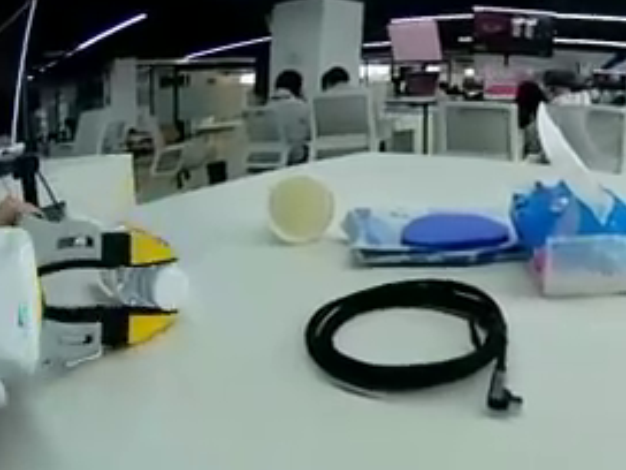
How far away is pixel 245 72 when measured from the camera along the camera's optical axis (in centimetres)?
602.7

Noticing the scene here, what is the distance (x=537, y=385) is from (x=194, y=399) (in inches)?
7.63

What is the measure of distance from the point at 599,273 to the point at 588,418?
0.536ft

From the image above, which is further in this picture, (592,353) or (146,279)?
(146,279)

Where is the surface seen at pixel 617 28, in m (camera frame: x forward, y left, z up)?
(4.738, -3.482, 2.678)

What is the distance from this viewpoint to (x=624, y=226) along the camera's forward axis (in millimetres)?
324

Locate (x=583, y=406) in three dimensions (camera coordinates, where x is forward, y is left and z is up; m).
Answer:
(0.207, -0.133, -0.088)

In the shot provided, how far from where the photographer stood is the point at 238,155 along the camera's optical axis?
195.23 inches

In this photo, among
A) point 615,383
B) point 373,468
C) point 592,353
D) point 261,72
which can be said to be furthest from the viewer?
point 261,72

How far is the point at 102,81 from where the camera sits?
569.6 cm

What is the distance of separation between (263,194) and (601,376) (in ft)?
2.26

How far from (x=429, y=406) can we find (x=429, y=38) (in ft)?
15.63

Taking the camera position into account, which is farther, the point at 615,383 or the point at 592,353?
the point at 592,353

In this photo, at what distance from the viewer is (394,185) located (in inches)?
33.92

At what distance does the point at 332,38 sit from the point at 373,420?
5698 millimetres

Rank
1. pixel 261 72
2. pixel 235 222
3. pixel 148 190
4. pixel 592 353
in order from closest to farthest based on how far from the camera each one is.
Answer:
pixel 592 353 → pixel 235 222 → pixel 148 190 → pixel 261 72

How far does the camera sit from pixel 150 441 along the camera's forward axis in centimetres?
22.9

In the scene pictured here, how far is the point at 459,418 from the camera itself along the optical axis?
219mm

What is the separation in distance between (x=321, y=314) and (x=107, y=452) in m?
0.17

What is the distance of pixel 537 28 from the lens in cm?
366.2

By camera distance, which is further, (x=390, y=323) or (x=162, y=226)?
(x=162, y=226)

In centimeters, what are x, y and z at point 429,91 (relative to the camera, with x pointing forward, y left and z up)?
(453.0, -106.6, 141.6)

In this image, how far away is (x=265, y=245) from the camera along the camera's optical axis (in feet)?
1.79
